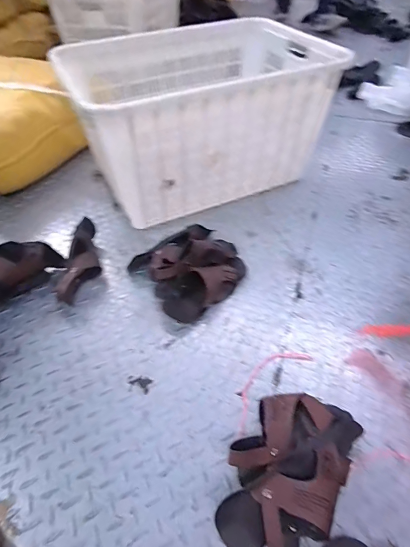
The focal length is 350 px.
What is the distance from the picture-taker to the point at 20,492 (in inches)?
22.95

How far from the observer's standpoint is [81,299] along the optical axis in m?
0.858

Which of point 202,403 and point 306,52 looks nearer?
point 202,403

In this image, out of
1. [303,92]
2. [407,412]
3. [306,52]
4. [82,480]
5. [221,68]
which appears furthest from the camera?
[221,68]

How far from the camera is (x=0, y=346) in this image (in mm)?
764

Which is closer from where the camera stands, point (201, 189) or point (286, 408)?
point (286, 408)

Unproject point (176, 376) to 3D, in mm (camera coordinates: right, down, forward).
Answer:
(-59, 213, 719)

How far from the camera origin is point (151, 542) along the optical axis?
0.538 meters

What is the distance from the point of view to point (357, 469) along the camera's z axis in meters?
0.600

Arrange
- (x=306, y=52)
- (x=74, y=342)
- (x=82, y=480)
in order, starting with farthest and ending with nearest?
(x=306, y=52) → (x=74, y=342) → (x=82, y=480)

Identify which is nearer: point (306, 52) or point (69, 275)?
point (69, 275)

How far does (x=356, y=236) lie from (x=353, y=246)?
4.1cm

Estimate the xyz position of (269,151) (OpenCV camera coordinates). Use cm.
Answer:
(18.8, -36.0, 102.6)

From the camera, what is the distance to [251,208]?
3.519 feet

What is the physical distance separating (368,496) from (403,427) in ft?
0.476

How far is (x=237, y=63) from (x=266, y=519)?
4.301 ft

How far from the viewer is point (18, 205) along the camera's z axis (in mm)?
1107

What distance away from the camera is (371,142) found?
1338mm

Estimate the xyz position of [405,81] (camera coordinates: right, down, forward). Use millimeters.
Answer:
(864, -827, 1505)

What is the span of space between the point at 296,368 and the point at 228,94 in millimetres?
646

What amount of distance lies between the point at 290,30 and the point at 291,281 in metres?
0.891

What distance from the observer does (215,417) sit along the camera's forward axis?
25.93 inches

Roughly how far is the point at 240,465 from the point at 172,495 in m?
0.129
